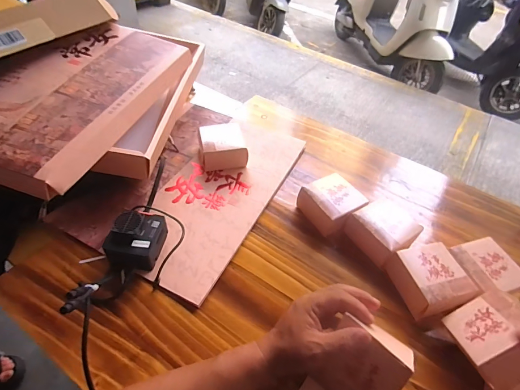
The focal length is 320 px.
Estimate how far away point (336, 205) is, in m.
0.54
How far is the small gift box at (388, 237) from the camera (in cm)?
54.0
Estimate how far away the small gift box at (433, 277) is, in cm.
47.3
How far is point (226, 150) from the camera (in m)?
0.61
